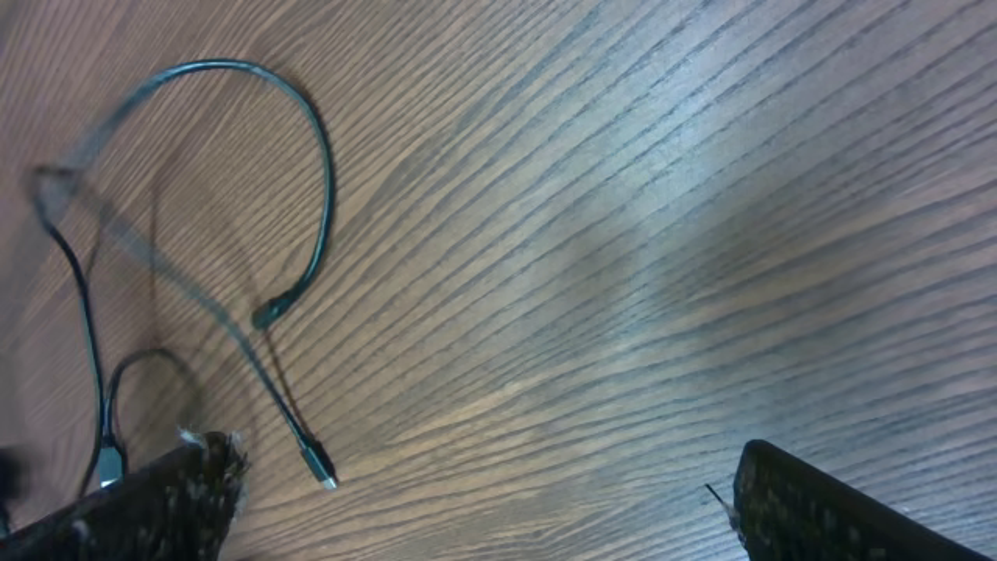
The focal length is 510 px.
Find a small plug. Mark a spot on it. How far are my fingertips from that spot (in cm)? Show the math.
Where the fingertips would meet: at (492, 464), depth ≈ 9.5 cm
Small plug: at (317, 458), depth ≈ 30.3 cm
Forward = object depth − fingertip depth = 30.3 − 9.5 = 20.8 cm
Right of the fingertips ≈ -10.6 cm
Down from the fingertips ≈ 7.4 cm
Total distance = √(forward² + right² + down²) = √(20.8² + (-10.6)² + 7.4²) = 24.5 cm
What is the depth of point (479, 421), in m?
0.26
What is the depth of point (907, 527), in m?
0.06
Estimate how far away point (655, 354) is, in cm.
21.5
